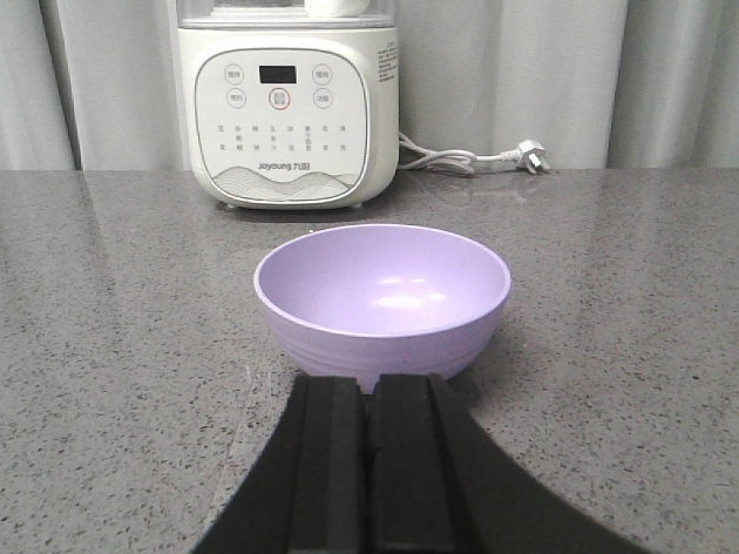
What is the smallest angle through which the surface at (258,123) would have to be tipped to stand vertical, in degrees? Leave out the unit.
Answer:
2
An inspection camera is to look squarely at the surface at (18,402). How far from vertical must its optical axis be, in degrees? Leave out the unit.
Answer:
0
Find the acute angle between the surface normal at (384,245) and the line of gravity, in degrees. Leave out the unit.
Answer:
55
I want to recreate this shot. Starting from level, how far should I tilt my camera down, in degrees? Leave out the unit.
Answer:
26
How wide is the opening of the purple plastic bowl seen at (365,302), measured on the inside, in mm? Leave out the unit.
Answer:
125
